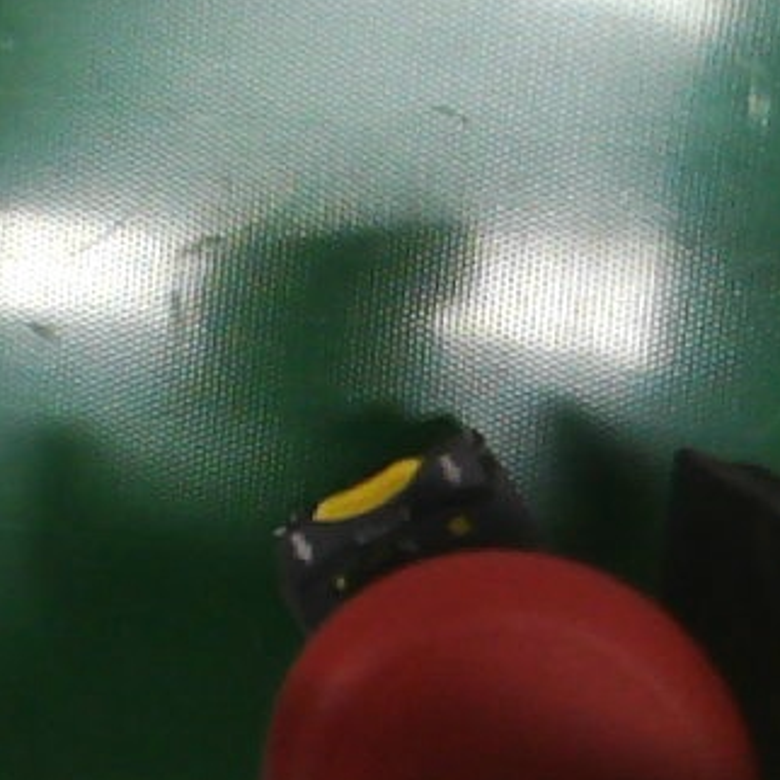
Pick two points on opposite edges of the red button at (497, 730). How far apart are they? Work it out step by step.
True size ≈ 3.5 cm
Edges: (272, 730), (744, 730)
Size in the image = 744 - 272 = 472 px
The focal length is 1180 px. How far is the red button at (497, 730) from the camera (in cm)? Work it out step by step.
Depth = focal length × true size / size in the image = 1180 × 3.5 / 472 = 8.8 cm
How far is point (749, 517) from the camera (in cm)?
10.0
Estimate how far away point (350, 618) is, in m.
0.09
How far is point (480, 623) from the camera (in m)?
0.09
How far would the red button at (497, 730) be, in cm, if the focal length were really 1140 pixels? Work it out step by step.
Depth = focal length × true size / size in the image = 1140 × 3.5 / 472 = 8.5 cm
